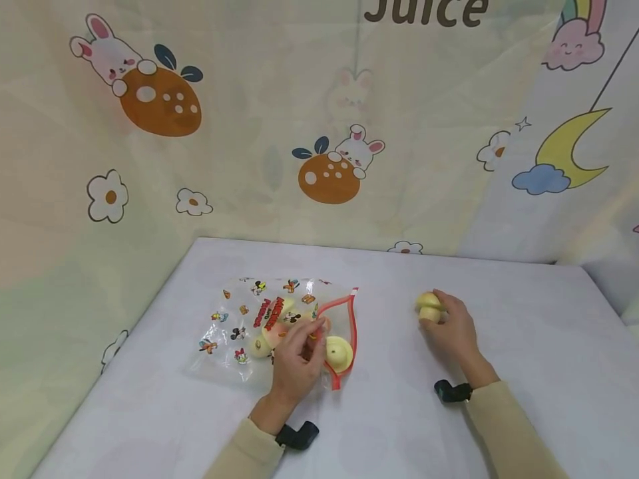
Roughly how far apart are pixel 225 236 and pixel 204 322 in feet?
0.940

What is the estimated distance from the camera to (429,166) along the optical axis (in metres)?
0.609

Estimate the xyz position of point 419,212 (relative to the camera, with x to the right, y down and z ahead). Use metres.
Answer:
(0.229, -0.068, 0.698)

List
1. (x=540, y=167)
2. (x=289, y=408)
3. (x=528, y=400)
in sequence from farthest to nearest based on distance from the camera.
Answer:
(x=540, y=167) → (x=528, y=400) → (x=289, y=408)

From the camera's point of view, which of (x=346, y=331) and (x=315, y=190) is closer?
(x=346, y=331)

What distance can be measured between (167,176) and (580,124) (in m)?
0.784

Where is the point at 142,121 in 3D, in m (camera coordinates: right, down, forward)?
(-0.314, -0.235, 0.576)

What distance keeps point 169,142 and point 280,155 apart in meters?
0.207

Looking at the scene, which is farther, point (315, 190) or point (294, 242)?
point (294, 242)

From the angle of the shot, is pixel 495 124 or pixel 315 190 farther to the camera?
pixel 315 190

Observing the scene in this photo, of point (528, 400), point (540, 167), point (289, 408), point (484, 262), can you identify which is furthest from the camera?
point (484, 262)

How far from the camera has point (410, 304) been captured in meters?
0.657

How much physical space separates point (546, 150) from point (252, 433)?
716 millimetres

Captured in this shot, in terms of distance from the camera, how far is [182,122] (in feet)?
1.923

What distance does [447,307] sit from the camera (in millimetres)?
565

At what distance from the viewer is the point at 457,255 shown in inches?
31.22

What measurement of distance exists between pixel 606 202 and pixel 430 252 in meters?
0.397

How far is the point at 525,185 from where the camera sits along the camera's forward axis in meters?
0.619

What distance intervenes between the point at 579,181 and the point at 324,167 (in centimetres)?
51.5

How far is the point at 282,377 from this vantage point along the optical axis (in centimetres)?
44.9

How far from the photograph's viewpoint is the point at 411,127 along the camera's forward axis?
55.9 cm

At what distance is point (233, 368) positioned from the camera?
1.784 ft

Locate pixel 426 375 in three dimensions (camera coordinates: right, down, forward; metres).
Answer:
(0.190, 0.270, 0.543)
